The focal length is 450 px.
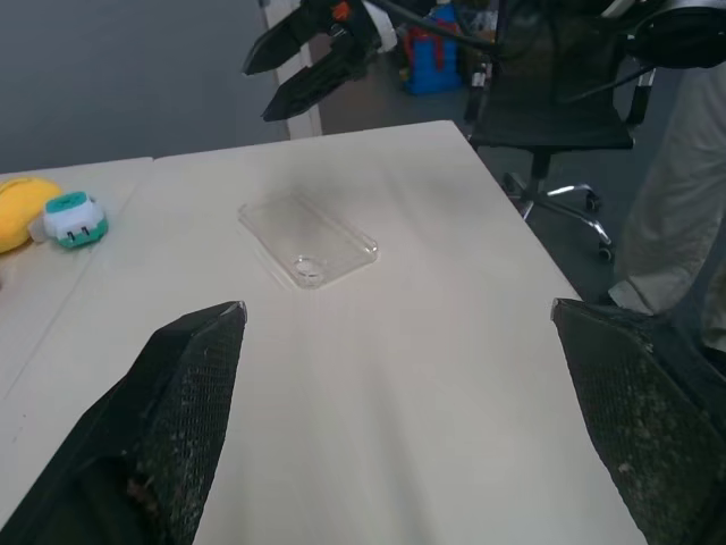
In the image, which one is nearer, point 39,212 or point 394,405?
point 394,405

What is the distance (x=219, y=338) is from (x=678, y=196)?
44.68 inches

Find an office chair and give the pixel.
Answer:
(556, 103)

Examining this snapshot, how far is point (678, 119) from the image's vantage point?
909 mm

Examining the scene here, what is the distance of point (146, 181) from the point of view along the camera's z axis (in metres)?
0.538

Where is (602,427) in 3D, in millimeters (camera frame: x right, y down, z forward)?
(44, 28, 81)

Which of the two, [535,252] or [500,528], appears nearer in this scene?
[500,528]

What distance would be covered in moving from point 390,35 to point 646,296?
108.1 centimetres

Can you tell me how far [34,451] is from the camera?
0.864 feet

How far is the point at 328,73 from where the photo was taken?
0.303m

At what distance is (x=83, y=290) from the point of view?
38.1 cm

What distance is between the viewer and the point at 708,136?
2.900 feet

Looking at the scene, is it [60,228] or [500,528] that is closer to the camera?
[500,528]

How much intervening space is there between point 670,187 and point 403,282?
90.0cm

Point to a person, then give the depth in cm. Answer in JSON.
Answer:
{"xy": [681, 169], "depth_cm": 93.0}

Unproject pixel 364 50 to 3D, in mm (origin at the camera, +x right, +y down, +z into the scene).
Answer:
(1, -149, 295)

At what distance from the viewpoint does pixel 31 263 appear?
423mm

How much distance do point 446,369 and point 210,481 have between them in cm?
21.5

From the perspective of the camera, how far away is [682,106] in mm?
900
